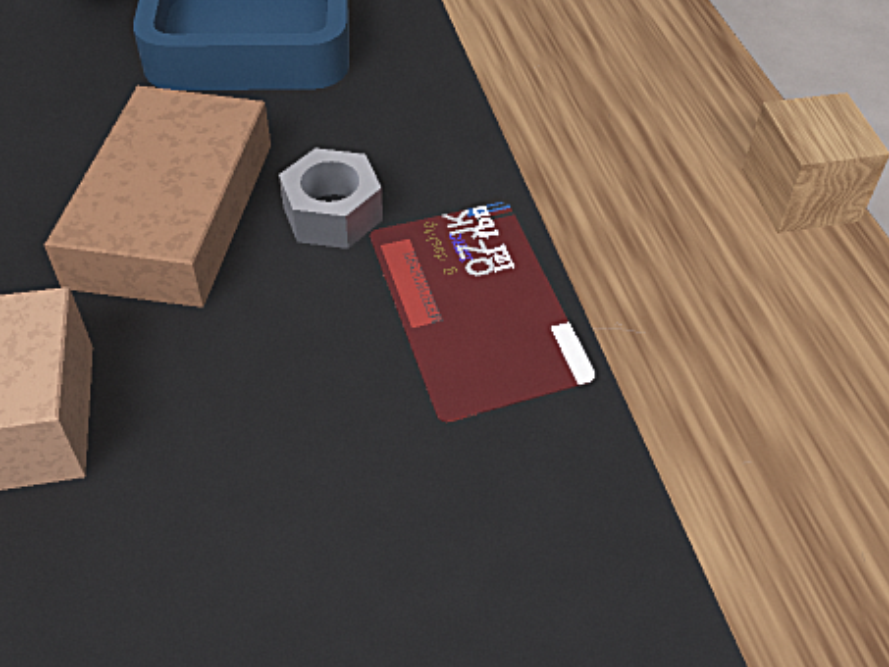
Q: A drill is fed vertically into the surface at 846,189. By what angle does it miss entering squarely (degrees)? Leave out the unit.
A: 90
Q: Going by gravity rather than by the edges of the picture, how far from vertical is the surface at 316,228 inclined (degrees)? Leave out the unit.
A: 0
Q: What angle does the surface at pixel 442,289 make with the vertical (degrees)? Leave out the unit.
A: 90
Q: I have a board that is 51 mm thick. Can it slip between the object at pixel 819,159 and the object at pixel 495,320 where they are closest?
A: Yes
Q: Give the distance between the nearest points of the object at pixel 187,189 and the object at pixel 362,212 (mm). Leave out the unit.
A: 13
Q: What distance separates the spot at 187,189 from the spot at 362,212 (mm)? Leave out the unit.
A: 59
